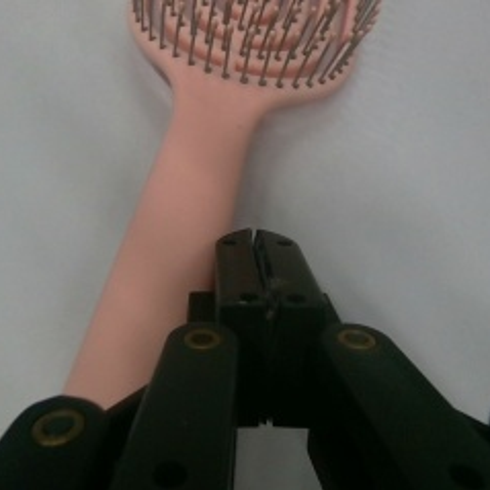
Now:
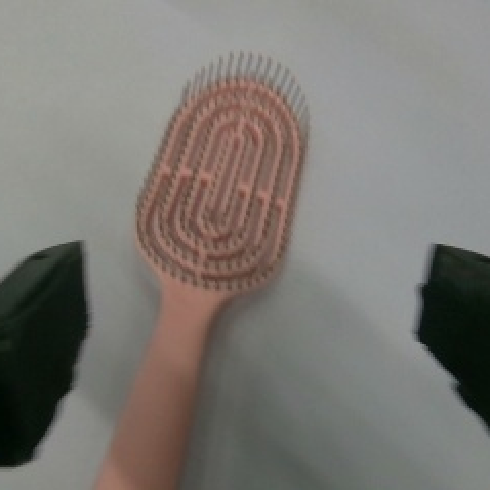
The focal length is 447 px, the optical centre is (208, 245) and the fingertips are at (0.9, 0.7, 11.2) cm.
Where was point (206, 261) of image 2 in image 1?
[241, 48]
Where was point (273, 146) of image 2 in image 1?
out of view
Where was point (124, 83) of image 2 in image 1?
out of view
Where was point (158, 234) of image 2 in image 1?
[166, 12]
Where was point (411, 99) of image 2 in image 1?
out of view
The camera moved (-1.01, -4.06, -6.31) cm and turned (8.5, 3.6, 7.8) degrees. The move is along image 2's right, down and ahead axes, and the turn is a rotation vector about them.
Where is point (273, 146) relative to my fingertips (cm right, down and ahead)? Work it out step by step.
Match in image 1: out of view, so can't triangulate
Estimated depth ≈ 23.5 cm
Right of the camera = (x - centre x) × depth / focal length = (273 - 208) × 23.5 / 447 = 3.4 cm
Down from the camera = (y - centre y) × depth / focal length = (146 - 245) × 23.5 / 447 = -5.2 cm
From the fingertips = (right, down, depth) - fingertips = (3.4, -5.2, 23.5) - (0.9, 0.7, 11.2) = (2.5, -5.9, 12.3) cm
Would the fingertips close on that exact spot? no
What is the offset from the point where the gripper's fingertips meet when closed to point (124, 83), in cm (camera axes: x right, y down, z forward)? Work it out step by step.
Match in image 1: out of view, so can't triangulate
Estimated depth ≈ 24.9 cm
Right of the camera = (x - centre x) × depth / focal length = (124 - 208) × 24.9 / 447 = -4.7 cm
Down from the camera = (y - centre y) × depth / focal length = (83 - 245) × 24.9 / 447 = -9.0 cm
From the fingertips = (right, down, depth) - fingertips = (-4.7, -9.0, 24.9) - (0.9, 0.7, 11.2) = (-5.6, -9.7, 13.7) cm
Would the fingertips close on that exact spot? no
